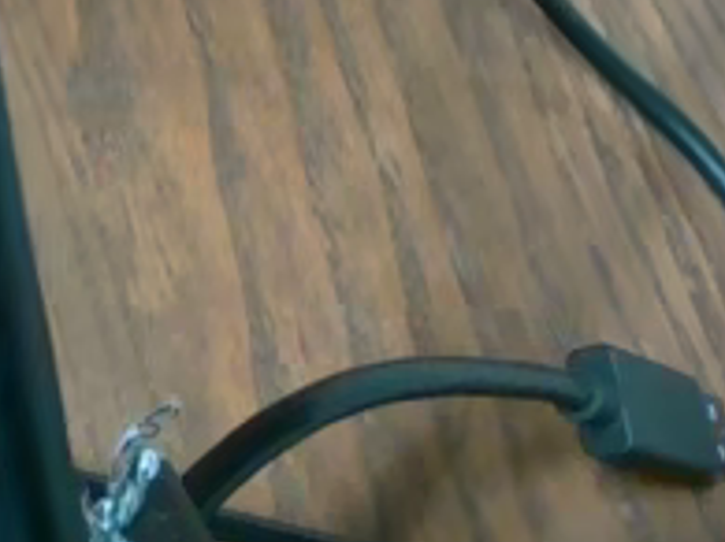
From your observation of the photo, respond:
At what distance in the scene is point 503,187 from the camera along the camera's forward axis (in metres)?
0.212

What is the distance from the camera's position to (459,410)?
0.640ft

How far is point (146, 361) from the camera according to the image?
180mm

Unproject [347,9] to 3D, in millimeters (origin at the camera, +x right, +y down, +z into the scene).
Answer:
(-3, -46, 215)

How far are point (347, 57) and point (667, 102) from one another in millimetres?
57

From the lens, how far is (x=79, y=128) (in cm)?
18.9

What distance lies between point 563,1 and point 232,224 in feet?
0.255

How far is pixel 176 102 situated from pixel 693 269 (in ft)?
0.294

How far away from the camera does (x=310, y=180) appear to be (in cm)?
20.0

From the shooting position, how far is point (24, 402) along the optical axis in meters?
0.061

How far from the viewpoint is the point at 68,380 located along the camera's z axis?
175 mm

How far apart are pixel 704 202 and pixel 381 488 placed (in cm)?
8.0

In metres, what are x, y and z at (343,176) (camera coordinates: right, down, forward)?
(-0.004, -0.016, 0.203)

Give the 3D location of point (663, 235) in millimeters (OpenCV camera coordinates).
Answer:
(48, -7, 219)

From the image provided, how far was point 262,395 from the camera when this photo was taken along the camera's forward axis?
0.607ft

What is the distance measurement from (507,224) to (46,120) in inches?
3.05

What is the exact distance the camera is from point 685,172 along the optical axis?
0.741 ft
